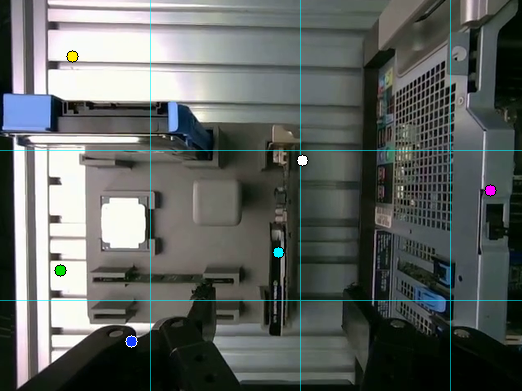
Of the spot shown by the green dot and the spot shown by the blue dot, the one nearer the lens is the spot shown by the blue dot.
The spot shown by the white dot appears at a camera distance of 33.9 centimetres.
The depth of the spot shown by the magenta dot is 17.3 centimetres.
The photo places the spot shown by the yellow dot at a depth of 33.6 centimetres.
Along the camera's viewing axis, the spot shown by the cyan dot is 26.0 centimetres out.
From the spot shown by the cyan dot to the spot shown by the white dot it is 11.7 centimetres.
